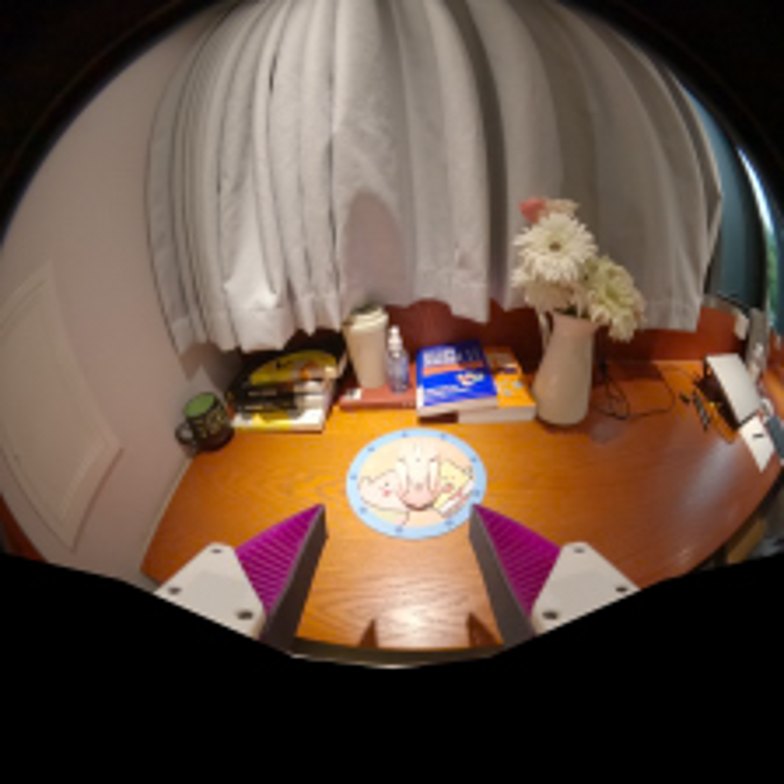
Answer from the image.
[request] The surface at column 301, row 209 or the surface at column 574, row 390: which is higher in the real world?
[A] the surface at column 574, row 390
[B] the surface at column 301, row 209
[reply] B
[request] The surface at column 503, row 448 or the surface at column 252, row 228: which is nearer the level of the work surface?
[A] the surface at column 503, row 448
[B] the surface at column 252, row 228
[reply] A
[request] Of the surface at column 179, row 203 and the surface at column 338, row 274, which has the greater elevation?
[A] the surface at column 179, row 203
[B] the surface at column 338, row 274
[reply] A
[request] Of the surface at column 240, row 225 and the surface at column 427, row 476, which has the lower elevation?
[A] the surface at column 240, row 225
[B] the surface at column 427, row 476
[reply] B
